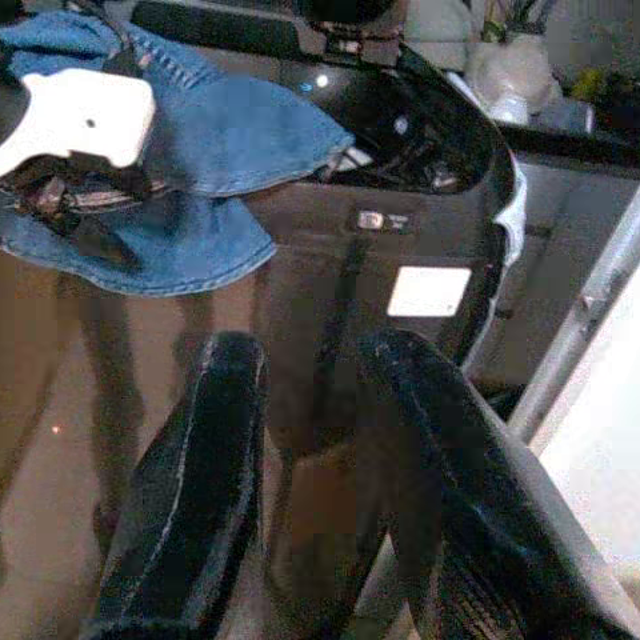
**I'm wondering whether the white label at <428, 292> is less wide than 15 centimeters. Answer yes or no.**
yes

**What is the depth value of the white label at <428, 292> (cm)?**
43.4 centimeters

